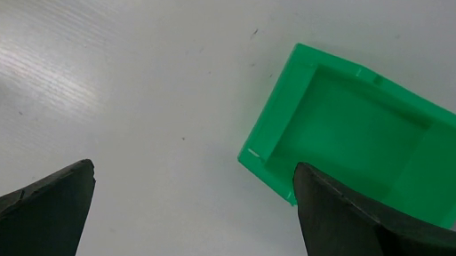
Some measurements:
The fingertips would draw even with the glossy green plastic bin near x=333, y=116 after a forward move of 14.9 cm.
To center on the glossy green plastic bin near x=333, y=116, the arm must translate right.
